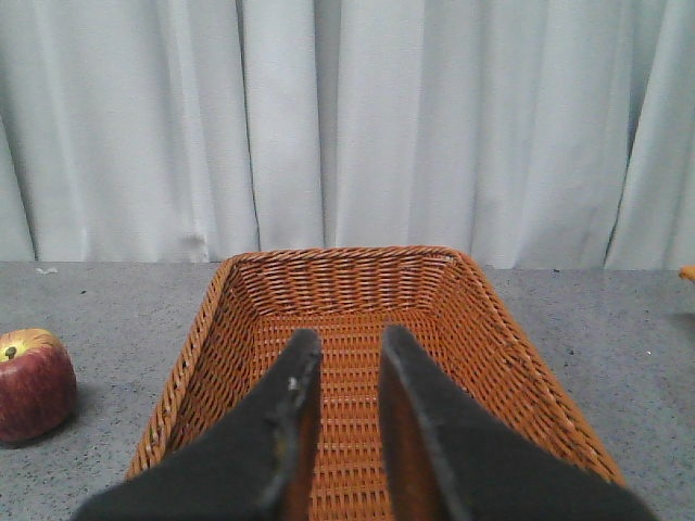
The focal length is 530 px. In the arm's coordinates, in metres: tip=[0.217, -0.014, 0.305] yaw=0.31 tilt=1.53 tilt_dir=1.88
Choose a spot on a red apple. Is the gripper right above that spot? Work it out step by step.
Red apple: pixel (37, 375)
Where the gripper would land: below the image
Gap right in the image ≈ -0.197 m
Gap up in the image ≈ 0.206 m
Image right, in the arm's axes = (cos(yaw), sin(yaw)) = (cos(0.31), sin(0.31)) = (0.952, 0.305)
Image up, in the arm's axes = (-sin(yaw), cos(yaw)) = (-0.305, 0.952)
Move = gap right × image right + gap up × image up = -0.197 × (0.952, 0.305) + 0.206 × (-0.305, 0.952) = (-0.250, 0.136) m
Goal = tip + move = (0.217, -0.014) + (-0.250, 0.136) = (-0.033, 0.122) m
Length of the move = √((-0.250)² + 0.136²) = 0.285 m
Lined up (within 0.02 m)? 0.285 ≥ 0.02, so no
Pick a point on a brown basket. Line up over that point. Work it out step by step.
Brown basket: pixel (341, 292)
Where the gripper would land: below the image
Gap right in the image ≈ 0.006 m
Gap up in the image ≈ 0.374 m
Image right, in the arm's axes = (cos(yaw), sin(yaw)) = (cos(0.31), sin(0.31)) = (0.952, 0.305)
Image up, in the arm's axes = (-sin(yaw), cos(yaw)) = (-0.305, 0.952)
Move = gap right × image right + gap up × image up = 0.006 × (0.952, 0.305) + 0.374 × (-0.305, 0.952) = (-0.108, 0.358) m
Goal = tip + move = (0.217, -0.014) + (-0.108, 0.358) = (0.109, 0.344) m
Length of the move = √((-0.108)² + 0.358²) = 0.374 m
Lined up to begin with (within 0.02 m)? 0.374 ≥ 0.02, so no
